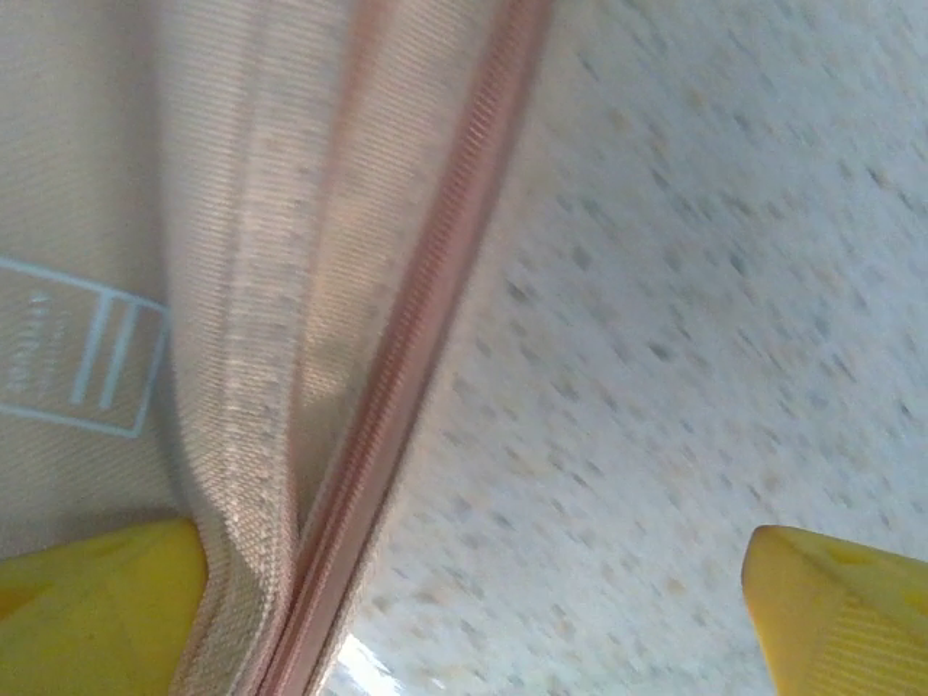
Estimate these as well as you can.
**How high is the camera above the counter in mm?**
112 millimetres

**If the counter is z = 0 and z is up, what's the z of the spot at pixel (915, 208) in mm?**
0 millimetres

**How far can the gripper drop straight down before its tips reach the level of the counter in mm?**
29 millimetres

